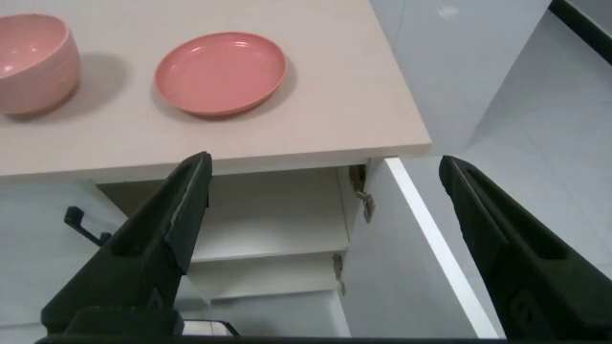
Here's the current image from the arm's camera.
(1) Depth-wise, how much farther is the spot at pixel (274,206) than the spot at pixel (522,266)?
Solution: 647 mm.
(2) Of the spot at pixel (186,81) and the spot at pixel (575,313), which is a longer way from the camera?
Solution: That's the spot at pixel (186,81).
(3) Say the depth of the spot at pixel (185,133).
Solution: Its depth is about 356 mm.
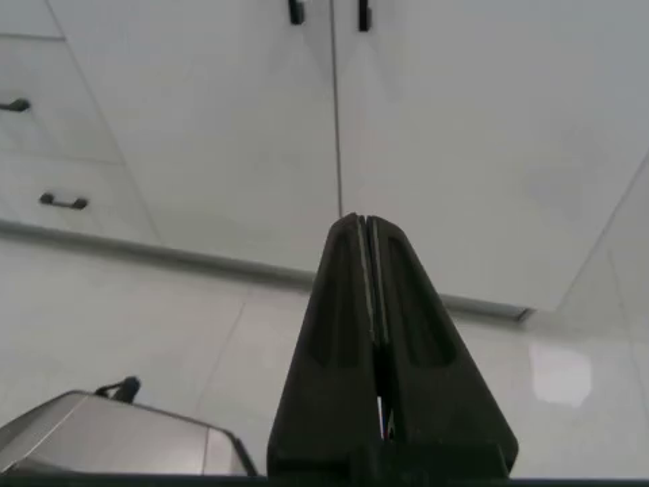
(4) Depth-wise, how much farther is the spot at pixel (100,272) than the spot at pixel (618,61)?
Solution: 594 mm.
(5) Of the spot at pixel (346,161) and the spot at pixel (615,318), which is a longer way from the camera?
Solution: That's the spot at pixel (615,318).
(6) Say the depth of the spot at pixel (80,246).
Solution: Its depth is about 1116 mm.
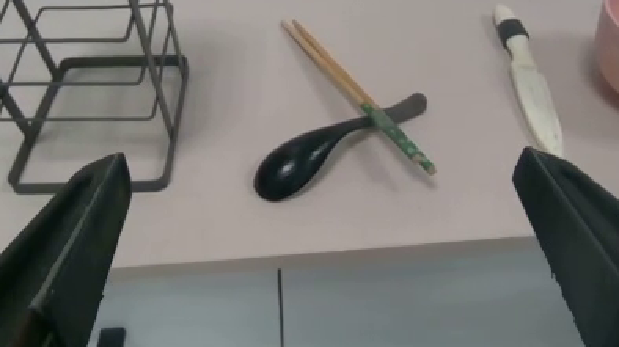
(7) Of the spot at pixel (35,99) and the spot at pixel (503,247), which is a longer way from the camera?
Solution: That's the spot at pixel (35,99).
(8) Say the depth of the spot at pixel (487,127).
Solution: Its depth is about 430 mm.
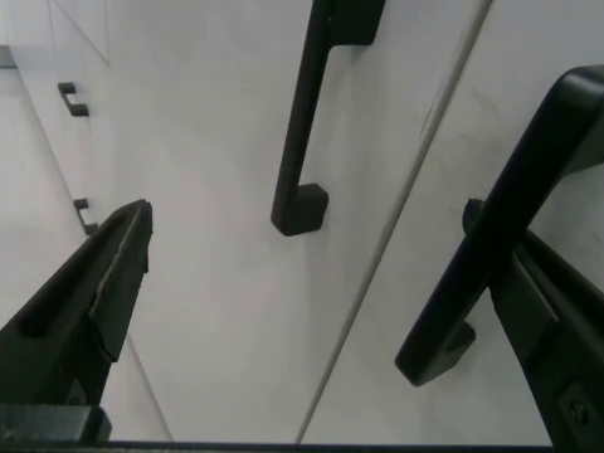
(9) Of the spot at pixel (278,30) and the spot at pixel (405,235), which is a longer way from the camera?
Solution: That's the spot at pixel (278,30).
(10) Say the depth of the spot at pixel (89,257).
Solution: Its depth is about 91 mm.
